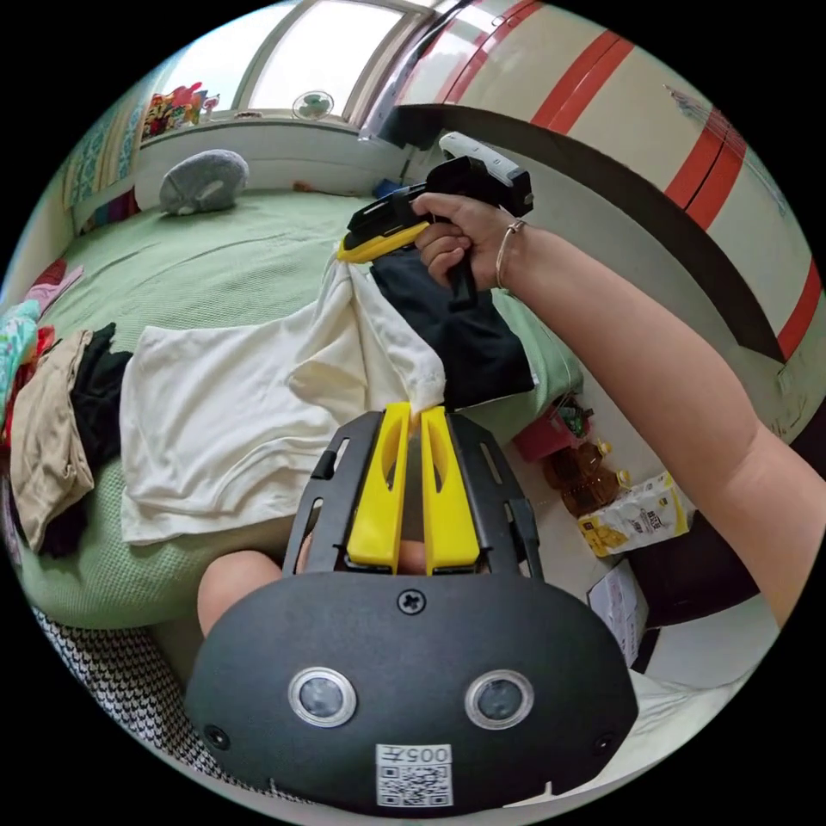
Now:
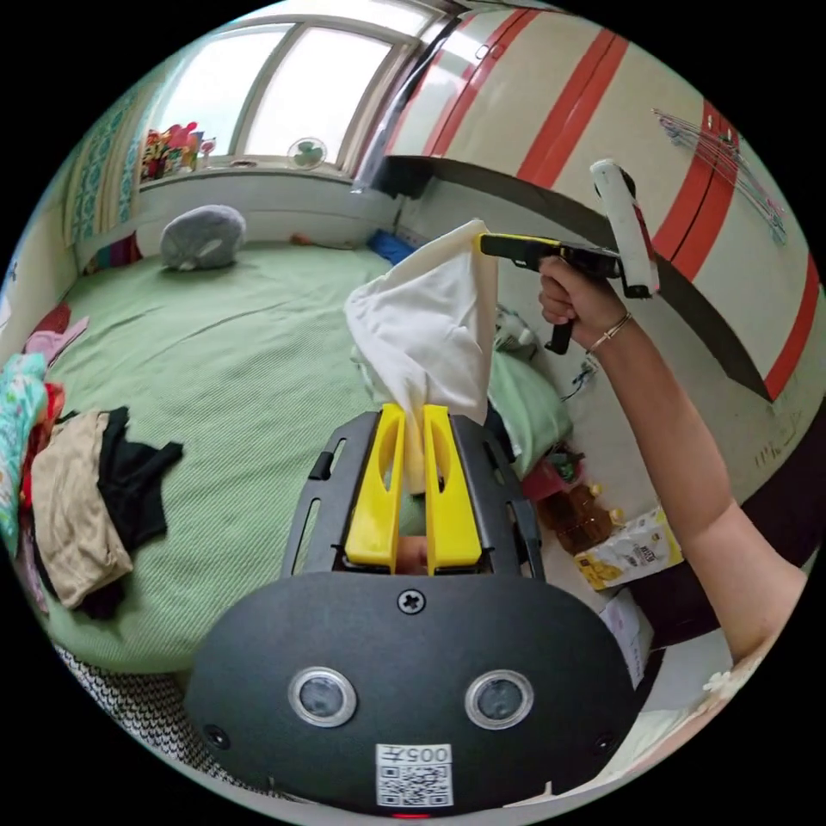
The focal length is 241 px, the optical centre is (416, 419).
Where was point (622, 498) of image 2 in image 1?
[628, 460]
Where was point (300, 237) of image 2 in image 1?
[303, 185]
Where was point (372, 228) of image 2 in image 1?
[378, 178]
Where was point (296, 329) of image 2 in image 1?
[297, 252]
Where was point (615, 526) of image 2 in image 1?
[622, 489]
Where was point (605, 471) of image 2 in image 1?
[611, 431]
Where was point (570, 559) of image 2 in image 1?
[573, 522]
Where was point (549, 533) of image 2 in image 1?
[553, 493]
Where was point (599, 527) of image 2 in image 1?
[605, 489]
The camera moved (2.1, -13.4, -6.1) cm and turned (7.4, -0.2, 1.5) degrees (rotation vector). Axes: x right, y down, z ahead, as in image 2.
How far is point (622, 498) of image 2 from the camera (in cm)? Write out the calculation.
Same point in image 1: (628, 460)
Lens distortion: too large to triangulate
Estimated depth ≈ 108.7 cm
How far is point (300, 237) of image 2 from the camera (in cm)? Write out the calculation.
Same point in image 1: (303, 185)
Lens distortion: too large to triangulate
Estimated depth ≈ 134.9 cm
